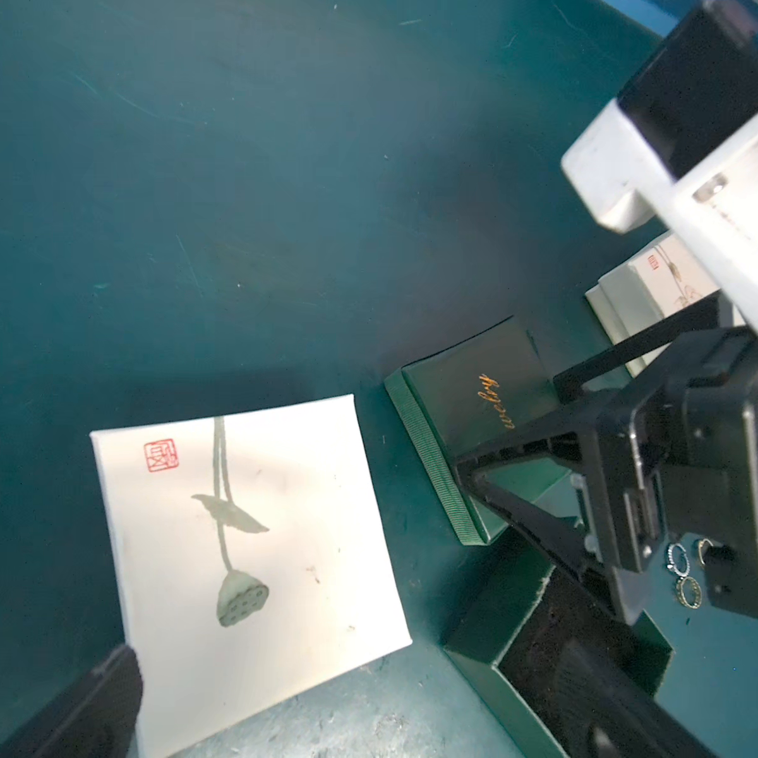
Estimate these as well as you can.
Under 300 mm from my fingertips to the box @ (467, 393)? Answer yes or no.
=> yes
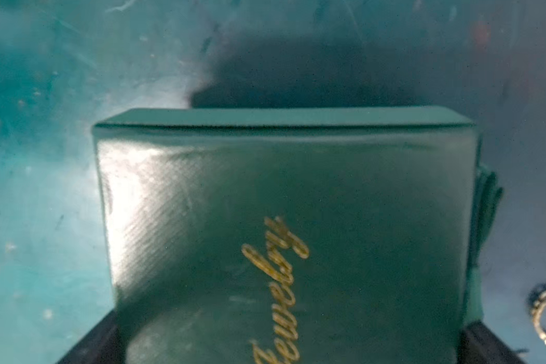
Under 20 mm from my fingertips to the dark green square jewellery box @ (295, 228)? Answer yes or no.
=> no
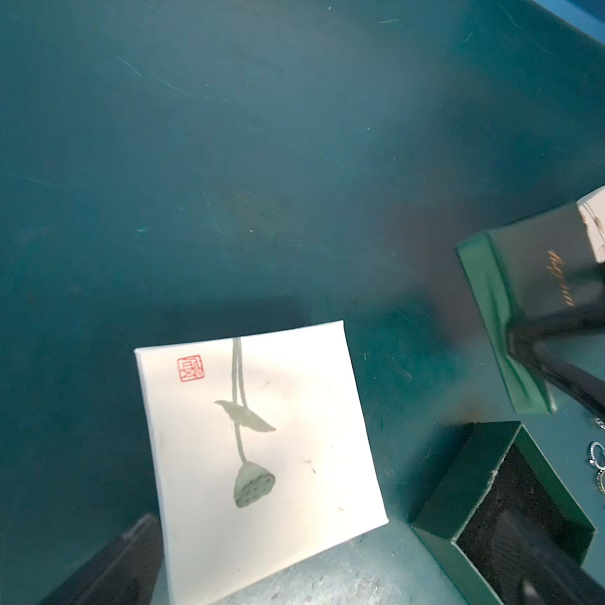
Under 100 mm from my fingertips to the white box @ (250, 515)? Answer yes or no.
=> yes
